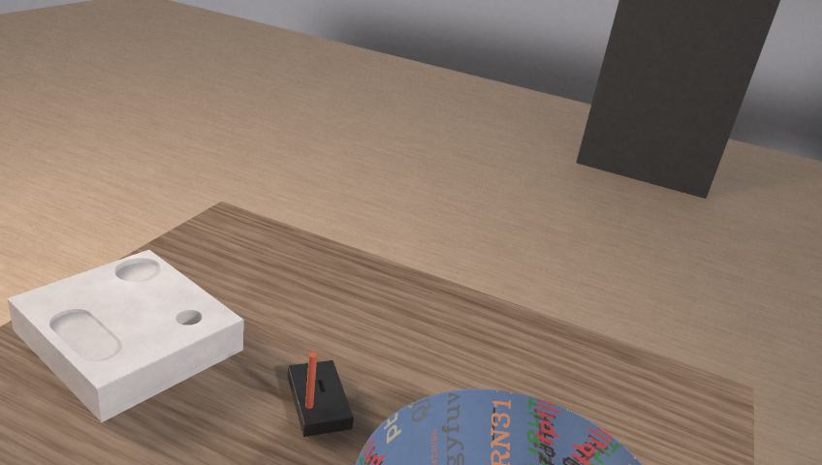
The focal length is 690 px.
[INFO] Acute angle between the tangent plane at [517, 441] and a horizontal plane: 59 deg
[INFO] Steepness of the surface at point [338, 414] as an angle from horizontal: 1 deg
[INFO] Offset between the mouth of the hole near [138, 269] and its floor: 7 millimetres
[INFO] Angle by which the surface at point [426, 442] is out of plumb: 31 deg
